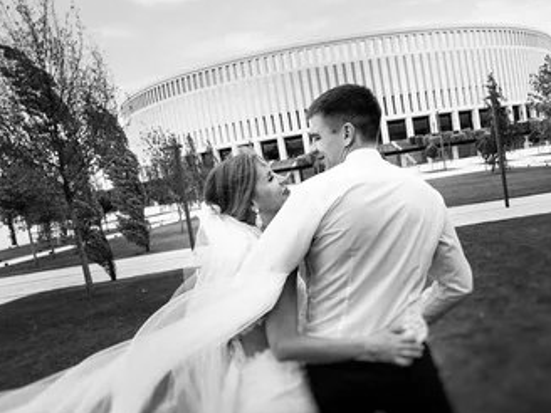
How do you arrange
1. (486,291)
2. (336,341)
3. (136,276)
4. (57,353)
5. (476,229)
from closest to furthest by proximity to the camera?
(336,341) < (486,291) < (57,353) < (476,229) < (136,276)

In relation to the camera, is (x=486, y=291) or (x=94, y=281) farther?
(x=94, y=281)

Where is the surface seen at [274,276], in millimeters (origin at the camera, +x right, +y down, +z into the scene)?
(0, 224, 2005)

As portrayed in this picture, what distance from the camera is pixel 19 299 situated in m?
17.8

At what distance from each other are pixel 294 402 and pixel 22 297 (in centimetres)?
1726

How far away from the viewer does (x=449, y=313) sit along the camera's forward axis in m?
2.64

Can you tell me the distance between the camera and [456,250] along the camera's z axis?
7.79 feet

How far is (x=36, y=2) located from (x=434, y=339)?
1546cm

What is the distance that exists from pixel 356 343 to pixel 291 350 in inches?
8.9

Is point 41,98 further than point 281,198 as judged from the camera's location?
Yes

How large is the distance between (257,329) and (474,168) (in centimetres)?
5842

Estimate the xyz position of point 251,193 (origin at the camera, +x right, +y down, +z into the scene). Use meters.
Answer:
(-0.16, -0.09, 4.46)

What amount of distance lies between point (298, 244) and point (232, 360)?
176cm

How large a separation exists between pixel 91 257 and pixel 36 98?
625 cm

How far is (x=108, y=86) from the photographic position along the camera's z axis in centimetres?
1735

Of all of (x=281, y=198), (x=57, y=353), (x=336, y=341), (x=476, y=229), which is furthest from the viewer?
(x=476, y=229)

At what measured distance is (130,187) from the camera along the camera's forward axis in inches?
1165

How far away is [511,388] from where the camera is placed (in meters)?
1.79

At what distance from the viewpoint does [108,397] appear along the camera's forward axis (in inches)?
144

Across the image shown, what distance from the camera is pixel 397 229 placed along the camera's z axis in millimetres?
2019

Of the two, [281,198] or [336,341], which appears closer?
[336,341]

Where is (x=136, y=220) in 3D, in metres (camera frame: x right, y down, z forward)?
(-6.23, 0.68, 29.36)

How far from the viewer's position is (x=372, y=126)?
2204mm
